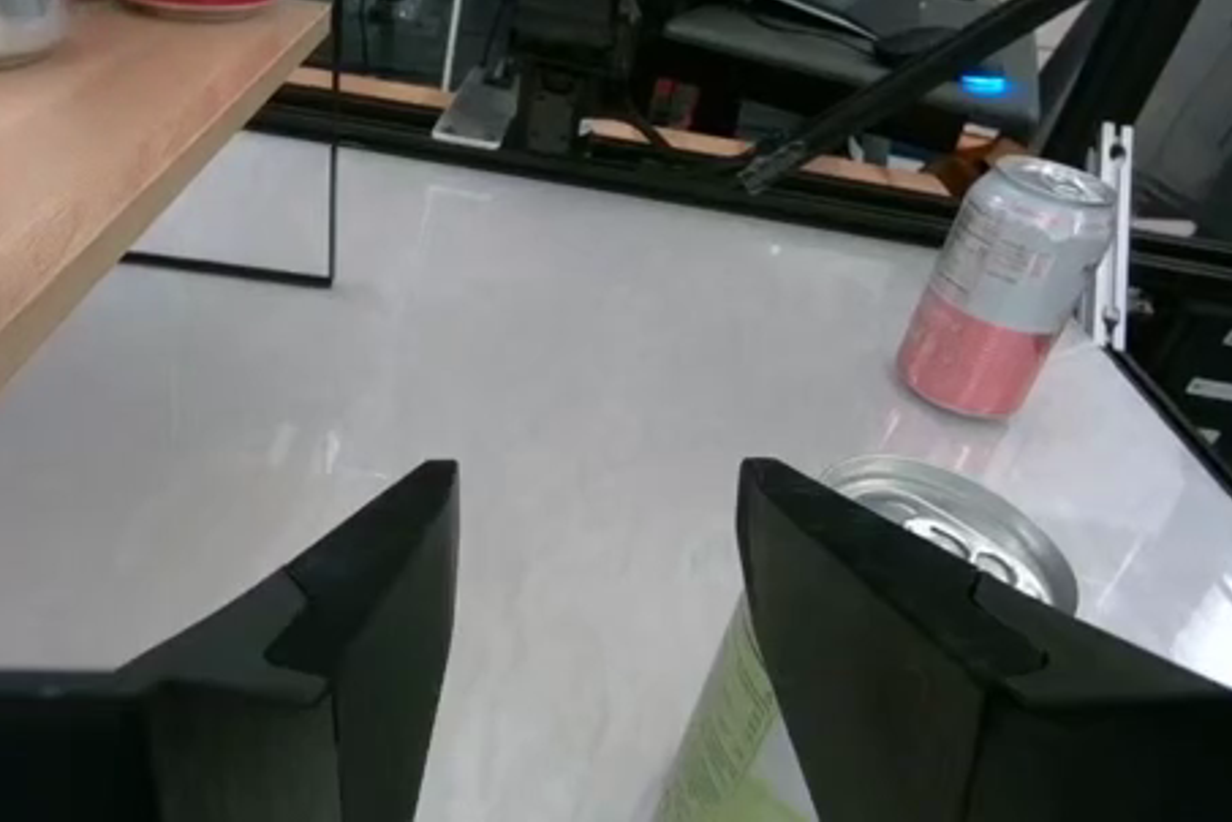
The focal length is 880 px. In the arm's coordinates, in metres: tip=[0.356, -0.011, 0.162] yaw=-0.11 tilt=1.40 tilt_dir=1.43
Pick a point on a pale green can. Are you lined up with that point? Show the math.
Pale green can: at (735, 738)
Going straight down, the gripper lands: below the image
Offset right in the image ≈ 0.057 m
Offset up in the image ≈ 0.045 m
Image right, in the arm's axes = (cos(yaw), sin(yaw)) = (cos(-0.11), sin(-0.11)) = (0.994, -0.110)
Image up, in the arm's axes = (-sin(yaw), cos(yaw)) = (0.110, 0.994)
Move = offset right × image right + offset up × image up = 0.057 × (0.994, -0.110) + 0.045 × (0.110, 0.994) = (0.062, 0.038) m
Goal = tip + move = (0.356, -0.011) + (0.062, 0.038) = (0.418, 0.027) m
Length of the move = √(0.062² + 0.038²) = 0.073 m
Lined up (within 0.02 m)? 0.073 ≥ 0.02, so no
